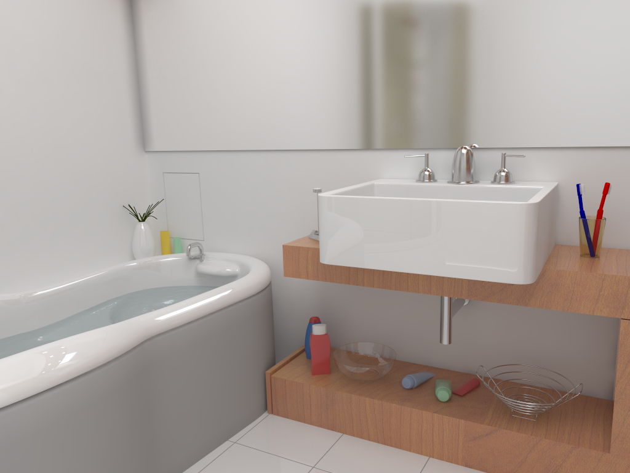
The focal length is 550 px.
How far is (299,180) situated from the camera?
2358mm

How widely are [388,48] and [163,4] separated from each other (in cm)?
115

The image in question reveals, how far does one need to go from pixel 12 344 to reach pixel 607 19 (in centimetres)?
222

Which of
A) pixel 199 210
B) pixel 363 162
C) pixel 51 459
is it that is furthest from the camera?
pixel 199 210

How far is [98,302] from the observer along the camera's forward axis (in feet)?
7.43

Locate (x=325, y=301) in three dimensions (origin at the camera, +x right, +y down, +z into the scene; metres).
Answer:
(0.04, 0.29, 2.41)

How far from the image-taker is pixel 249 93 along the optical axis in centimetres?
239

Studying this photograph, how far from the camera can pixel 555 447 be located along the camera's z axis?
1672 millimetres

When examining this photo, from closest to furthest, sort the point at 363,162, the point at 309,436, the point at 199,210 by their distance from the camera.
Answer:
1. the point at 309,436
2. the point at 363,162
3. the point at 199,210

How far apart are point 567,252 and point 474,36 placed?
80cm

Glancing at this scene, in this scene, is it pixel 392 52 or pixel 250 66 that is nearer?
pixel 392 52

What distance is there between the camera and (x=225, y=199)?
258cm

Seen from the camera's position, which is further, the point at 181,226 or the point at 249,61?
the point at 181,226

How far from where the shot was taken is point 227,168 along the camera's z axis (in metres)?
2.54

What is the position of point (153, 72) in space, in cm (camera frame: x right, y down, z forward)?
(-78, -79, 264)

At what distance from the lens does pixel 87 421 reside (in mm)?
1319

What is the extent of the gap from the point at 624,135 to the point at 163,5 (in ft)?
6.59

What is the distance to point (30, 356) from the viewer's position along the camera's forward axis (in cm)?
122

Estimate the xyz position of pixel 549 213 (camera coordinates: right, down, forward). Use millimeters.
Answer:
(706, -70, 1645)

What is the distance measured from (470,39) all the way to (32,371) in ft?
5.51

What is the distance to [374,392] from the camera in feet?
6.60

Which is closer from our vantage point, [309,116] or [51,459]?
[51,459]

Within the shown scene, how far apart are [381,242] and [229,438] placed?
993mm
